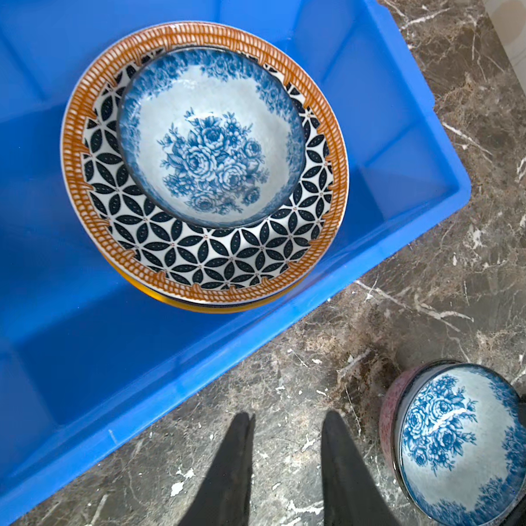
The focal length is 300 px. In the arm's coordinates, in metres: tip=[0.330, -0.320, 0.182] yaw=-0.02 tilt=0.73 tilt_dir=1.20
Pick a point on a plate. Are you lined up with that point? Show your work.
Plate: pixel (200, 265)
Going straight down, the gripper lands at: (224, 369)
Gap right in the image ≈ -0.025 m
Gap up in the image ≈ 0.075 m
Image right, in the arm's axes = (cos(yaw), sin(yaw)) = (cos(-0.02), sin(-0.02)) = (1.000, -0.020)
Image up, in the arm's axes = (-sin(yaw), cos(yaw)) = (0.020, 1.000)
Move = gap right × image right + gap up × image up = -0.025 × (1.000, -0.020) + 0.075 × (0.020, 1.000) = (-0.024, 0.075) m
Goal = tip + move = (0.330, -0.320) + (-0.024, 0.075) = (0.306, -0.245) m
Length of the move = √((-0.024)² + 0.075²) = 0.079 m
Lined up (within 0.02 m)? 0.079 ≥ 0.02, so no
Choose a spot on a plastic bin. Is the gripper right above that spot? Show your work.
Plastic bin: pixel (28, 360)
Going straight down, the gripper lands at: (224, 369)
Gap right in the image ≈ -0.139 m
Gap up in the image ≈ 0.011 m
Image right, in the arm's axes = (cos(yaw), sin(yaw)) = (cos(-0.02), sin(-0.02)) = (1.000, -0.020)
Image up, in the arm's axes = (-sin(yaw), cos(yaw)) = (0.020, 1.000)
Move = gap right × image right + gap up × image up = -0.139 × (1.000, -0.020) + 0.011 × (0.020, 1.000) = (-0.139, 0.014) m
Goal = tip + move = (0.330, -0.320) + (-0.139, 0.014) = (0.191, -0.306) m
Length of the move = √((-0.139)² + 0.014²) = 0.140 m
Lined up (within 0.02 m)? 0.140 ≥ 0.02, so no
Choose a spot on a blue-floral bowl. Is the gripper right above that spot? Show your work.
Blue-floral bowl: pixel (209, 121)
Going straight down, the gripper lands at: (224, 369)
Gap right in the image ≈ -0.026 m
Gap up in the image ≈ 0.178 m
Image right, in the arm's axes = (cos(yaw), sin(yaw)) = (cos(-0.02), sin(-0.02)) = (1.000, -0.020)
Image up, in the arm's axes = (-sin(yaw), cos(yaw)) = (0.020, 1.000)
Move = gap right × image right + gap up × image up = -0.026 × (1.000, -0.020) + 0.178 × (0.020, 1.000) = (-0.022, 0.179) m
Goal = tip + move = (0.330, -0.320) + (-0.022, 0.179) = (0.308, -0.141) m
Length of the move = √((-0.022)² + 0.179²) = 0.180 m
Lined up (within 0.02 m)? 0.180 ≥ 0.02, so no
